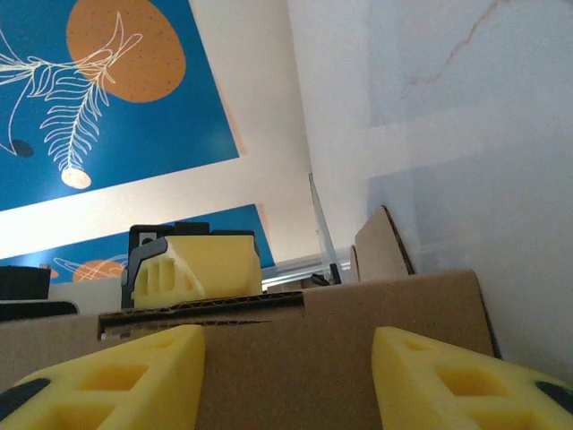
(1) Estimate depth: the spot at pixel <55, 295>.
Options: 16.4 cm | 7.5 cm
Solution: 16.4 cm
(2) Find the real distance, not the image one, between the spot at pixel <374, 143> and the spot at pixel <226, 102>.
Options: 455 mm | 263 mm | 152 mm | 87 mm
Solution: 455 mm
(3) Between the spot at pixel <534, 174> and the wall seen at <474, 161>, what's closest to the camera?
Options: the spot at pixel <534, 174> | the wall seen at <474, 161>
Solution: the spot at pixel <534, 174>
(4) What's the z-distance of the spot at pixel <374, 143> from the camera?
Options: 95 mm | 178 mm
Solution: 178 mm
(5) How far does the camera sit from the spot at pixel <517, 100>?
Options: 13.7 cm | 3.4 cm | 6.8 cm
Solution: 6.8 cm
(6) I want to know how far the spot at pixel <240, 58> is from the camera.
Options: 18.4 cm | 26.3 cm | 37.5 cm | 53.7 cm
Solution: 53.7 cm
